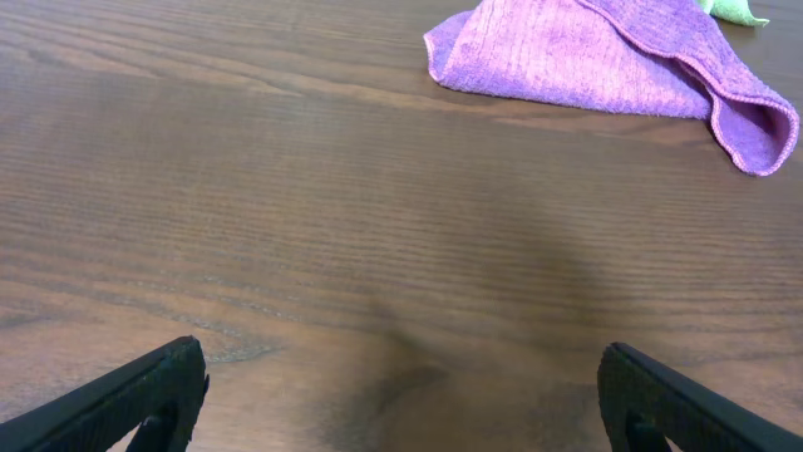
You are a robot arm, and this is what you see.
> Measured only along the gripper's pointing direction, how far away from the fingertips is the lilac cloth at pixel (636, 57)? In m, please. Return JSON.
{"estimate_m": 0.270}
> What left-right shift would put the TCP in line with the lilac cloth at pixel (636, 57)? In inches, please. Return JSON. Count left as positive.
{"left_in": -7.3}
